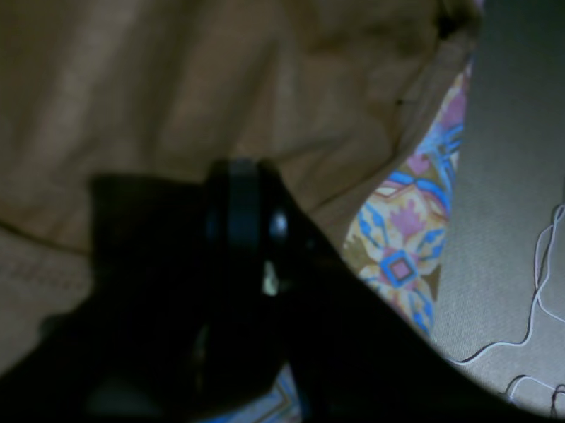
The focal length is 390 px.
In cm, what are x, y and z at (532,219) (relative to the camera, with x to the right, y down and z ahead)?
(75.5, 2.3, 124.8)

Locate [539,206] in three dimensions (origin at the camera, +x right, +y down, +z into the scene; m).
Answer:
(0.786, -0.016, 1.264)

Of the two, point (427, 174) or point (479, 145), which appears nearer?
point (427, 174)

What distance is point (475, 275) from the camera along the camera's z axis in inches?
45.08

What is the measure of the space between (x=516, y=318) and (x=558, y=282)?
0.691 feet

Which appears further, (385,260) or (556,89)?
(556,89)

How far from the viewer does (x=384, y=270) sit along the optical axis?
0.169 m

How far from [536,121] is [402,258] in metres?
1.378

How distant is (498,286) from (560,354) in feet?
1.074

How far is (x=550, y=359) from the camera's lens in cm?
124.2

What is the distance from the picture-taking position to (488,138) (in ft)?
3.941

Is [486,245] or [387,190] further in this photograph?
[486,245]

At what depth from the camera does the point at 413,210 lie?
0.180m

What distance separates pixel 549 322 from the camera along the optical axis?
1248mm

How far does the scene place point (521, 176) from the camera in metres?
1.243

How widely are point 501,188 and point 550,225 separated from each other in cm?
22.9

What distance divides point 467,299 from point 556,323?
0.362 metres

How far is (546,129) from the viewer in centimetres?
130.7

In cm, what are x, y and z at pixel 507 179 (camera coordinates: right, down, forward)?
(66.9, -9.8, 122.0)

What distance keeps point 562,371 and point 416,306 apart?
1.415 m

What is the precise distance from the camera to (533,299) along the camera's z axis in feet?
4.027
